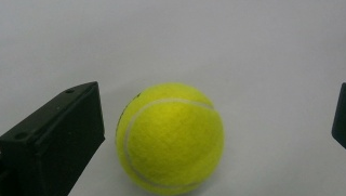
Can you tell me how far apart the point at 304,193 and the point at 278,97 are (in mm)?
83

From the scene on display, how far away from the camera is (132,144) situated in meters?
0.125

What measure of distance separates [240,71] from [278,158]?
0.275 feet

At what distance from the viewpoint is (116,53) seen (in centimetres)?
21.0

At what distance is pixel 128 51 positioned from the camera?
21.3 centimetres

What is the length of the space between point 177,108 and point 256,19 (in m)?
0.182

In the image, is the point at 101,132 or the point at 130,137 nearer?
the point at 101,132

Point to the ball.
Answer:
(171, 137)

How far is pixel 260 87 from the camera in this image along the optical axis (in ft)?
0.707

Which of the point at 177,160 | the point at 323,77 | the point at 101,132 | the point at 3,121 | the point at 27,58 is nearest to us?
the point at 101,132

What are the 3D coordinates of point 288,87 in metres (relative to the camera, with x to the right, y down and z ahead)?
(0.112, -0.010, 0.220)

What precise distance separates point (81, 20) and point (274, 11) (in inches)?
8.18

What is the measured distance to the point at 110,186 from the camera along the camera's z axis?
0.546 ft

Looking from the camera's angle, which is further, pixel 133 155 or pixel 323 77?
pixel 323 77

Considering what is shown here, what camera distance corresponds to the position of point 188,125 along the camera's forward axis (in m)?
0.122

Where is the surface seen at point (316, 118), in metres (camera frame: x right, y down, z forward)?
(0.134, 0.019, 0.210)

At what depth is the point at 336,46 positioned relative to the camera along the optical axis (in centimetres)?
25.2

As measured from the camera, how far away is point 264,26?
0.249 m
